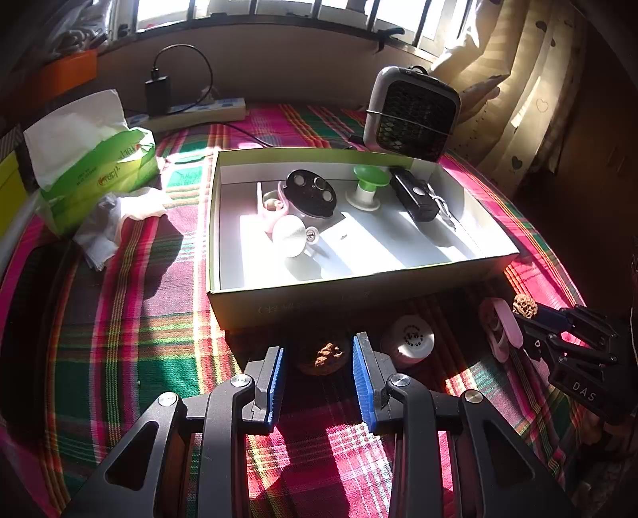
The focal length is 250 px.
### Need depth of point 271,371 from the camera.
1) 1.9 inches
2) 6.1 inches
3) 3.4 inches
3)

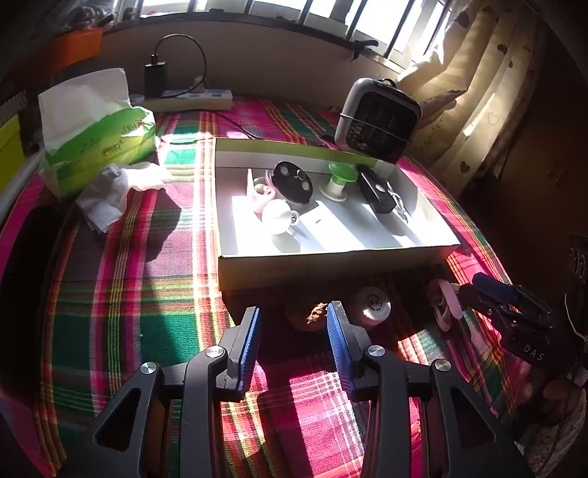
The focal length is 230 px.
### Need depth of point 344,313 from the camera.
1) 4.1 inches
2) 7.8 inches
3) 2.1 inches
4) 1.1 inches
1)

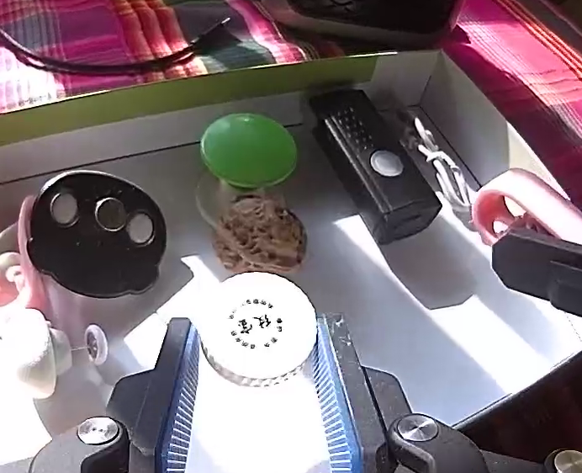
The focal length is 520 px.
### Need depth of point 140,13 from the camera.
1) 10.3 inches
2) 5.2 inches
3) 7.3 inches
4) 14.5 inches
1)

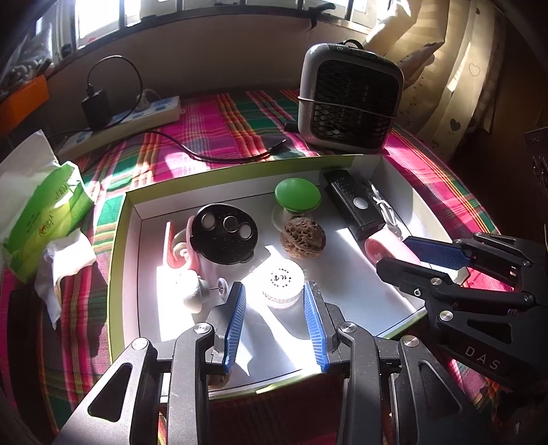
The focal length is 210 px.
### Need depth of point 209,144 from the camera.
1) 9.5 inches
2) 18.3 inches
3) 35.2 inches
1)

